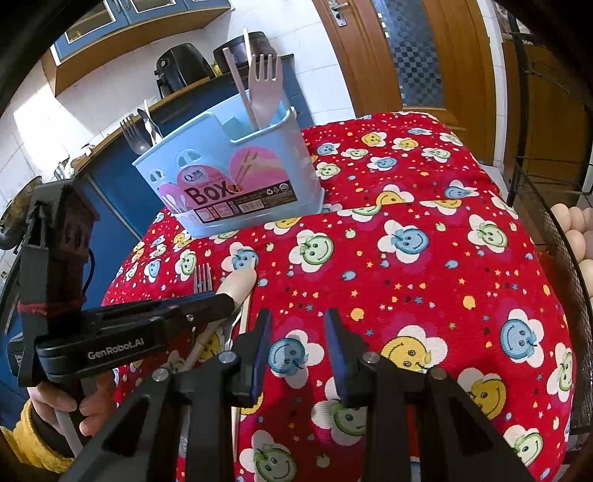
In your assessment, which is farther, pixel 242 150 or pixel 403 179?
pixel 403 179

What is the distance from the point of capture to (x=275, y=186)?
20.8 centimetres

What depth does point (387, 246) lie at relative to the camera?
162mm

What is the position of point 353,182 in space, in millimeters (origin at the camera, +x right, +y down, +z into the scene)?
(66, -88, 253)

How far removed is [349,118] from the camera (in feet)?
4.013

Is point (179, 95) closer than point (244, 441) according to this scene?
No

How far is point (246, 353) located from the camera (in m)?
0.081

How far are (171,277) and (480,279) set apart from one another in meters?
0.305

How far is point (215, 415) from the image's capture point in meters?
0.050

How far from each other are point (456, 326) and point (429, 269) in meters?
0.045

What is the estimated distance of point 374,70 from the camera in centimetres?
86.9

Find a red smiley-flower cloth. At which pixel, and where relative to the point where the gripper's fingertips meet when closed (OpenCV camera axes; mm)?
(407,260), offset (77, -34, 19)

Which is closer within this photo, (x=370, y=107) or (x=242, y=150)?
(x=242, y=150)

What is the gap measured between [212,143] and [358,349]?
19.1 cm

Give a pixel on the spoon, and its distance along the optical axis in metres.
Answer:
(240,283), 0.186 metres

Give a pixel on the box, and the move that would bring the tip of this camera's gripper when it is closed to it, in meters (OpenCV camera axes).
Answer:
[237, 174], offset (-0.057, -0.114, 0.069)

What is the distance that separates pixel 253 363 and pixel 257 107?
0.578ft

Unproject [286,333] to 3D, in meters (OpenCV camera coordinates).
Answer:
(-0.008, 0.053, 0.153)

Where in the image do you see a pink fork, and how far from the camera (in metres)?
(263, 87), 0.137 metres

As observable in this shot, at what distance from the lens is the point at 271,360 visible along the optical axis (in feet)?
0.469

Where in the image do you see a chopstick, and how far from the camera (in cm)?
(244, 308), 17.8 cm

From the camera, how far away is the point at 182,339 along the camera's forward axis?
18.0cm

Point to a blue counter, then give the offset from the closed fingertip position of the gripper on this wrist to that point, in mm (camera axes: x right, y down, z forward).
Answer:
[111,174], offset (-551, -281, 340)
